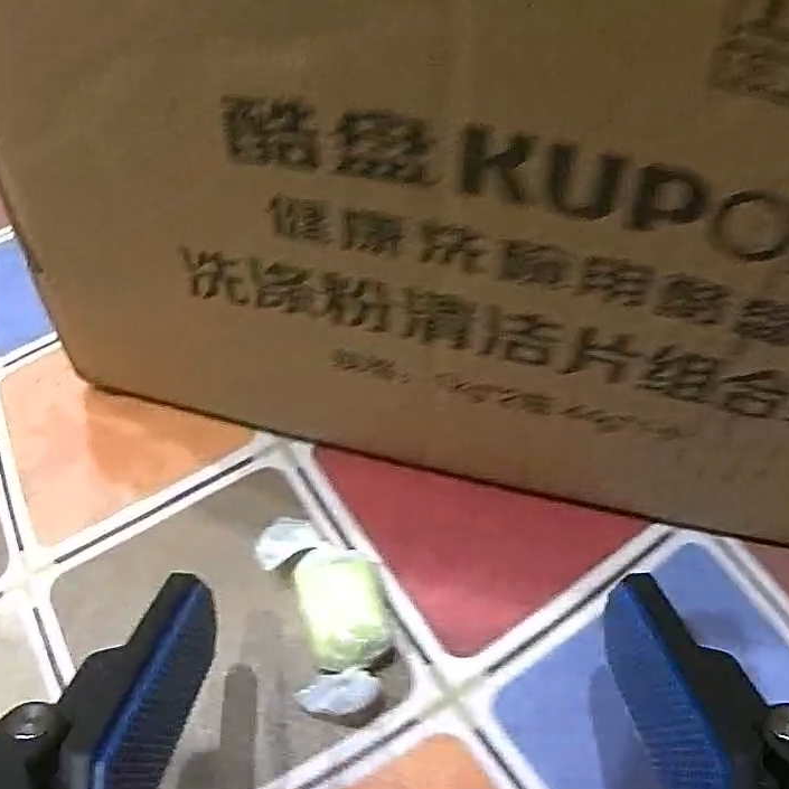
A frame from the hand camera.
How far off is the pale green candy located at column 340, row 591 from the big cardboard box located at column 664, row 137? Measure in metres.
I get 0.106 metres.
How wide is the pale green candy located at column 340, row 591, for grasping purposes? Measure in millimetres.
It's about 17 millimetres across.
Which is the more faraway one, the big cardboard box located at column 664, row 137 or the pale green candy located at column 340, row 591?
The pale green candy is farther.
